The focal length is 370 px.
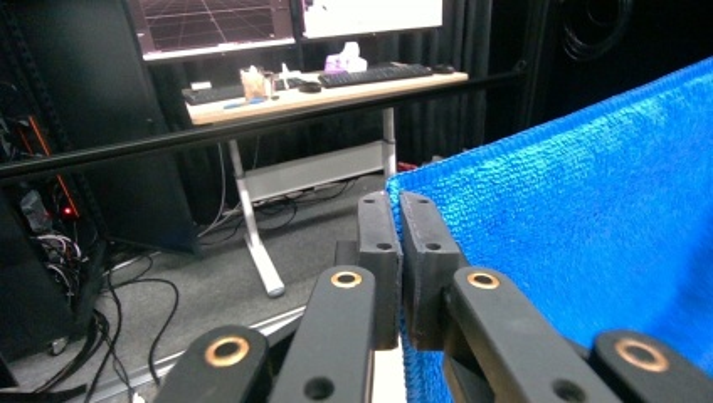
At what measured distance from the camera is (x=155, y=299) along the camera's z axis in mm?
1474

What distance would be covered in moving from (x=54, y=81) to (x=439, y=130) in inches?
79.88

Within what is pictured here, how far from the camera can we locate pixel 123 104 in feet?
4.140

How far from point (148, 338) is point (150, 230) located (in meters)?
0.453

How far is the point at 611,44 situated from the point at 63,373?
80.88 inches

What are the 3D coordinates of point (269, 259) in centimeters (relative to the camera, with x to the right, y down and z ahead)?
(-38.2, 25.3, 160.4)

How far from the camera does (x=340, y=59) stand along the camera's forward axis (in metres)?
1.431

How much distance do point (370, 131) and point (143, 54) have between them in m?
1.292

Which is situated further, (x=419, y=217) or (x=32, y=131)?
(x=32, y=131)

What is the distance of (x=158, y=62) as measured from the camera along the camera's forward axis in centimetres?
122.4

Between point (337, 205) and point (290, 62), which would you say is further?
point (337, 205)

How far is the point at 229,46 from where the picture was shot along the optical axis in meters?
1.340

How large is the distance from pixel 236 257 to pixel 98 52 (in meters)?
0.947

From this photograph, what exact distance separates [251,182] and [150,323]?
26.39 inches

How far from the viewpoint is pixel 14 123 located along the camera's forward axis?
4.551 ft

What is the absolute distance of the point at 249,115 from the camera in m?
1.071

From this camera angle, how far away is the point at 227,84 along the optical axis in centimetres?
160.4

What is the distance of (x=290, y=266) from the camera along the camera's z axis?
1.609 meters

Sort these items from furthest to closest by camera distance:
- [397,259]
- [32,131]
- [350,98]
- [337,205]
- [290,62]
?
[337,205], [290,62], [32,131], [350,98], [397,259]

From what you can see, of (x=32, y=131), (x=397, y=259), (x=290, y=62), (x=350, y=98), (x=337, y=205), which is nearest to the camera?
(x=397, y=259)

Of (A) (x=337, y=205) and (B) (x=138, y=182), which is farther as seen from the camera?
(A) (x=337, y=205)

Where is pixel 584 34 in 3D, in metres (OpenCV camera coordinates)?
(0.770, -0.569, 1.226)

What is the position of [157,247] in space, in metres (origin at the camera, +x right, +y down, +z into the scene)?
(-0.859, 0.197, 1.562)
